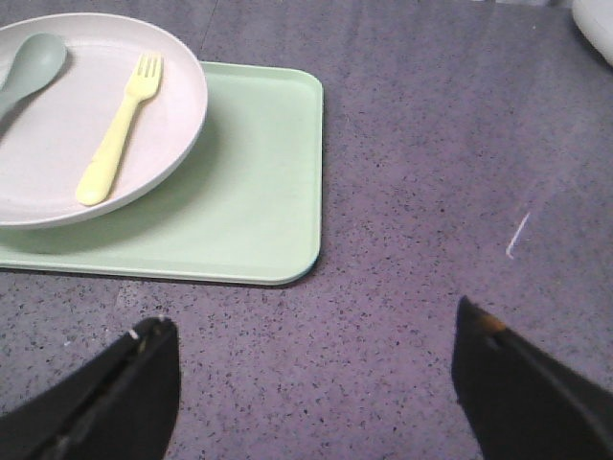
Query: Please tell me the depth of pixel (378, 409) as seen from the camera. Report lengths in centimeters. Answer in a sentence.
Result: The depth is 27.4 centimetres.
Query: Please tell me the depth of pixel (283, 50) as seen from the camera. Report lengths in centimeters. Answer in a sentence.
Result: The depth is 53.8 centimetres.
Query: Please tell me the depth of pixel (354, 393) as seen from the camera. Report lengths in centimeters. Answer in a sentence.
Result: The depth is 28.0 centimetres.
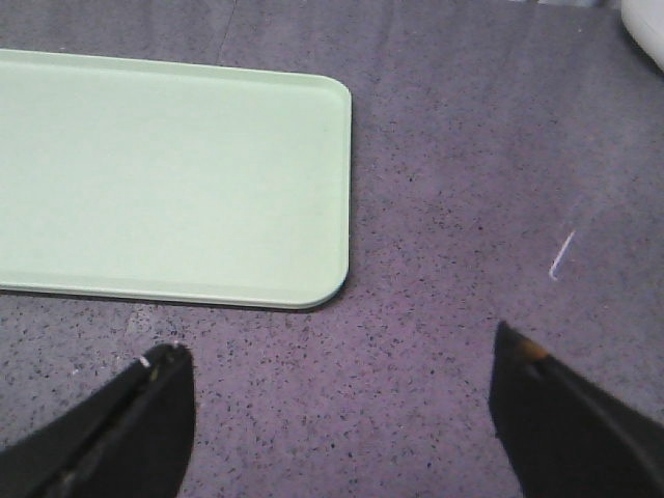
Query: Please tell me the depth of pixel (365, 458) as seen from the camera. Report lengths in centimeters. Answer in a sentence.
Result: The depth is 26.8 centimetres.
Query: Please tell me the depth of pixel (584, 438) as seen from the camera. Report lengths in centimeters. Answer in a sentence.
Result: The depth is 7.7 centimetres.
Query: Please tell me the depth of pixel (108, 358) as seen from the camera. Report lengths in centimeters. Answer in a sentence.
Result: The depth is 29.6 centimetres.
